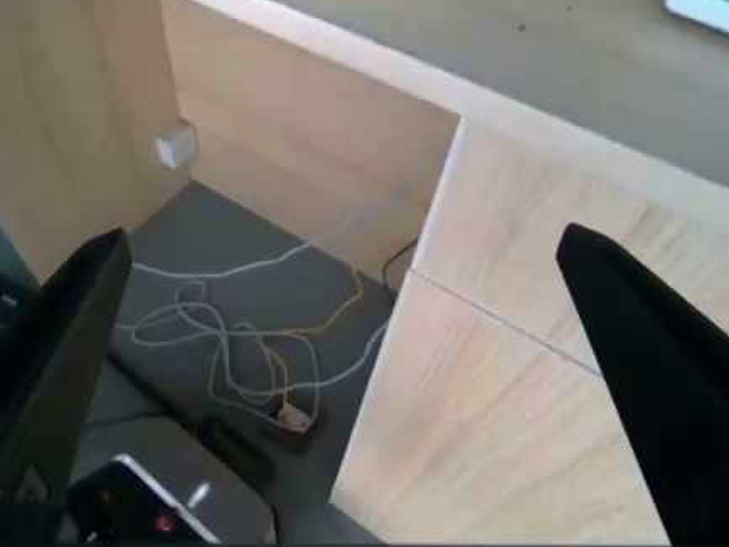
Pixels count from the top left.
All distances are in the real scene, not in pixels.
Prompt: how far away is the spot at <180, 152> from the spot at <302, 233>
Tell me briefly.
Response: It's about 0.344 m.

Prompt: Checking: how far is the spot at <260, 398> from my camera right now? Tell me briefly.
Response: 1.155 m, roughly.

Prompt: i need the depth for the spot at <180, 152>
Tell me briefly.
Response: 1.257 m or so.

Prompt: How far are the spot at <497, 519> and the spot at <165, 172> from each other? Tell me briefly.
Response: About 1.059 m, straight-line.

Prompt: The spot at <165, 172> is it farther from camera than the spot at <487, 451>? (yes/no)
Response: Yes

